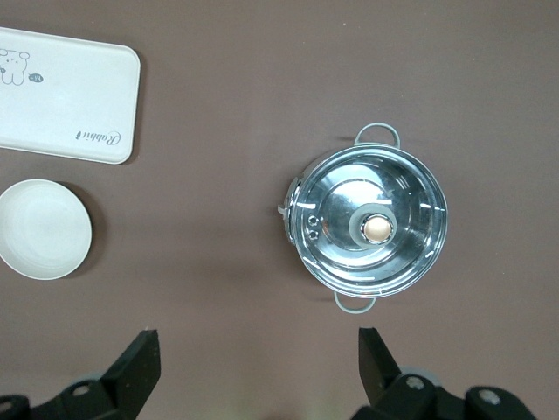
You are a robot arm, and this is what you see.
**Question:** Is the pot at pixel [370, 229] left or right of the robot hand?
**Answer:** Right.

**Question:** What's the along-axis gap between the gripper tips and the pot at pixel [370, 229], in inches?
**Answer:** 12.4 inches.

